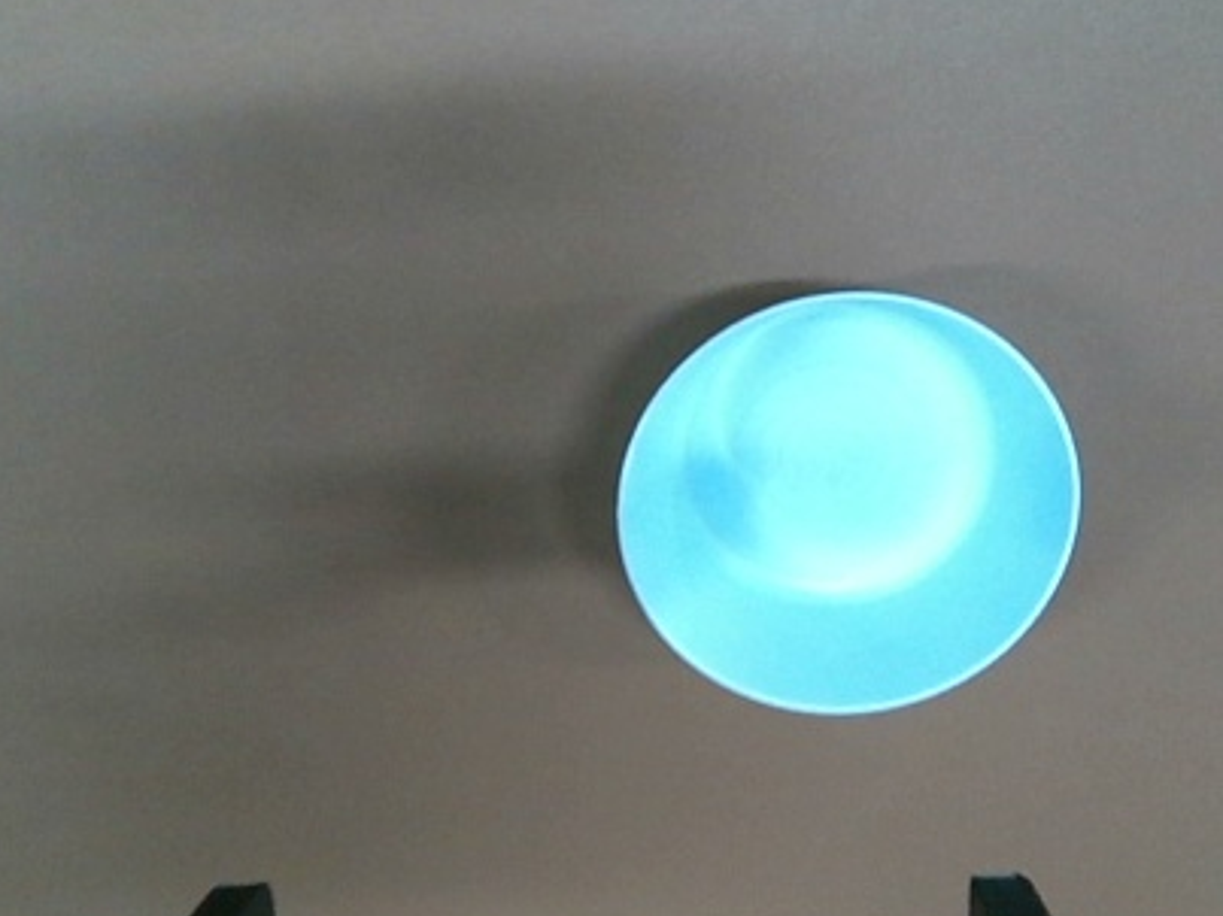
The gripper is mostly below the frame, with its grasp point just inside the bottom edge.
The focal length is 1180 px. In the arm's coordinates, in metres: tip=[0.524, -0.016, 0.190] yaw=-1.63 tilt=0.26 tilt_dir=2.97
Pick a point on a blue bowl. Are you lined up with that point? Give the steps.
Blue bowl: at (848, 514)
Going straight down, the gripper lands at: (676, 443)
Error right in the image: about 0.051 m
Error up in the image: about -0.025 m
Image right, in the arm's axes = (cos(yaw), sin(yaw)) = (cos(-1.63), sin(-1.63)) = (-0.059, -0.998)
Image up, in the arm's axes = (-sin(yaw), cos(yaw)) = (0.998, -0.059)
Move = error right * image right + error up * image up = 0.051 * (-0.059, -0.998) + (-0.025) * (0.998, -0.059) = (-0.028, -0.049) m
Target = tip + move = (0.524, -0.016) + (-0.028, -0.049) = (0.496, -0.065) m
Length of the move = sqrt((-0.028)^2 + (-0.049)^2) = 0.056 m
Lined up (within 0.02 m)? 0.056 >= 0.02, so no
